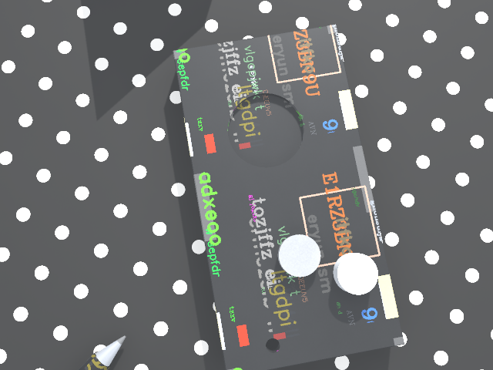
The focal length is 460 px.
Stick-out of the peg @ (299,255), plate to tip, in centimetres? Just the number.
0.7
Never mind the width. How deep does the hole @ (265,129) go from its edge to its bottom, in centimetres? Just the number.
0.3
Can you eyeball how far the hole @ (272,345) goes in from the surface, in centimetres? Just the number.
0.7
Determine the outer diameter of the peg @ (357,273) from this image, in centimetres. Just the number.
2.1
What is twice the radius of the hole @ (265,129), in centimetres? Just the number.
4.3
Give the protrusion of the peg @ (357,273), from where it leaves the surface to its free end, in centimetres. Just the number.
1.1
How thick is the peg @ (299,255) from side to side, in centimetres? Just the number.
2.2
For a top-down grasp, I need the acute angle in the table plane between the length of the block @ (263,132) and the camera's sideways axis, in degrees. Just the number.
80
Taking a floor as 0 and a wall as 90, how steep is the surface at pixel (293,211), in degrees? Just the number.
0
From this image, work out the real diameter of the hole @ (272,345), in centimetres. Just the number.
0.7
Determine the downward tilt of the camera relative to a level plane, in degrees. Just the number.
82
